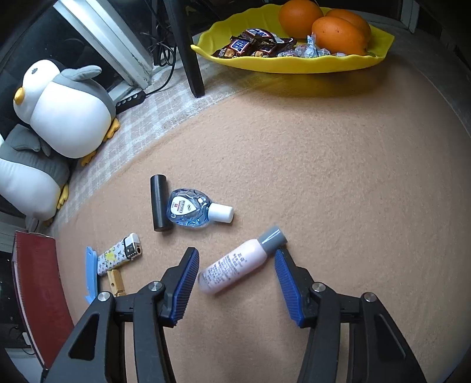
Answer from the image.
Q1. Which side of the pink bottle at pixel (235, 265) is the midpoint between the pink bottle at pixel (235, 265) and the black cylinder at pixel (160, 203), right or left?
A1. left

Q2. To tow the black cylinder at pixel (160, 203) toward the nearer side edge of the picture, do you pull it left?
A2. yes

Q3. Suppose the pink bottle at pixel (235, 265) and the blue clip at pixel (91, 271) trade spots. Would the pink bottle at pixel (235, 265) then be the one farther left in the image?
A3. yes

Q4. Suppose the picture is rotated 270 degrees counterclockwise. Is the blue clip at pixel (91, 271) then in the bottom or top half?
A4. top

